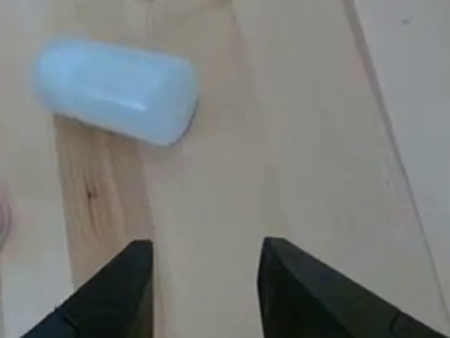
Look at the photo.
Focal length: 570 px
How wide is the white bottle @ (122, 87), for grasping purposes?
I'd say 3.1 cm.
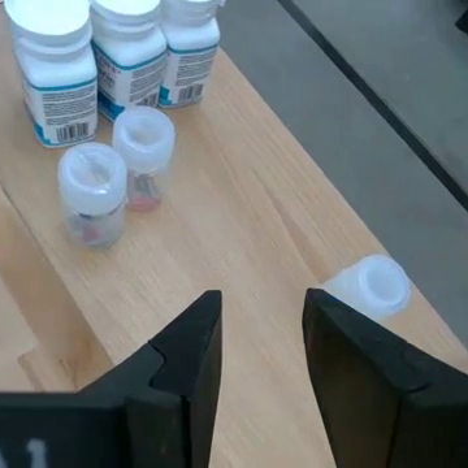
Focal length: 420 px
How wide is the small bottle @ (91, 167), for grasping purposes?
I'd say 3.0 cm.
